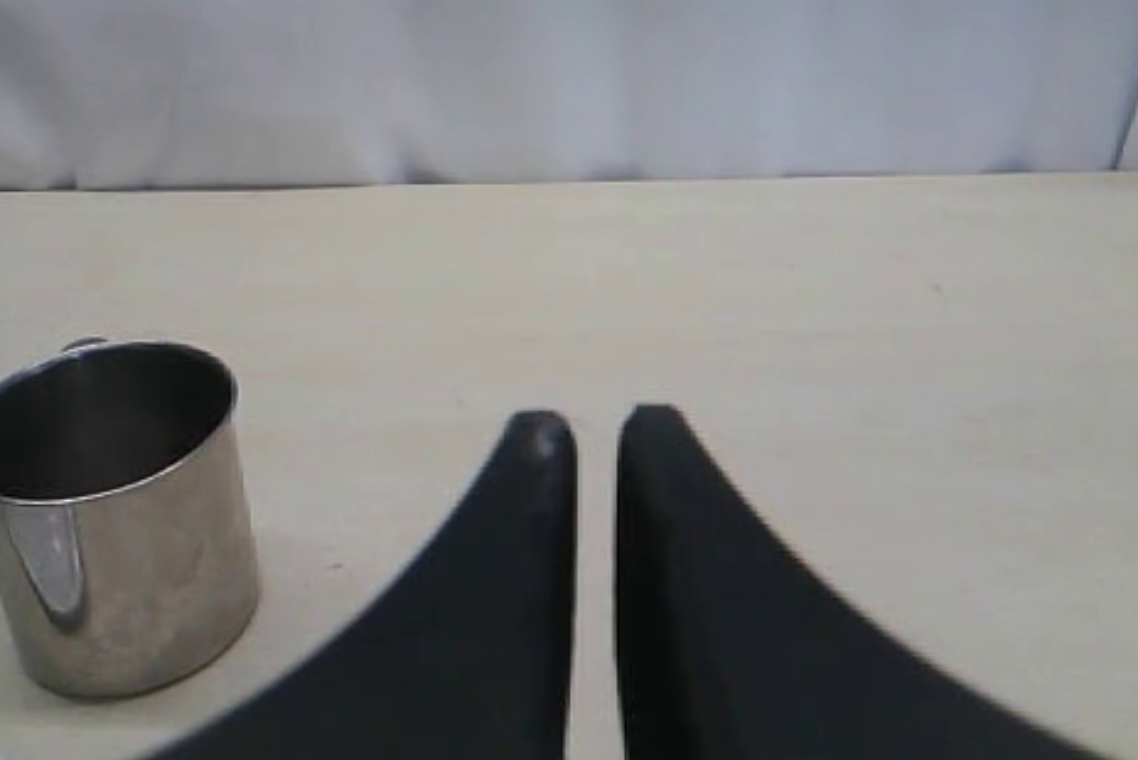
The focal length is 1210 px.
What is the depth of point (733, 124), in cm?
71.6
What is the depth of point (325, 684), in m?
0.07
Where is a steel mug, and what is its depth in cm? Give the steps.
Location: (97, 463)
Endpoints: (66, 349), (183, 676)
Apparent size = √((183 − 66)² + (676 − 349)²) = 347 px
Physical size ≈ 11.3 cm
Distance from the camera = focal length × physical size ÷ apparent size = 1210 × 11.3 ÷ 347 = 39.4 cm
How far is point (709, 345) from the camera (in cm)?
56.0
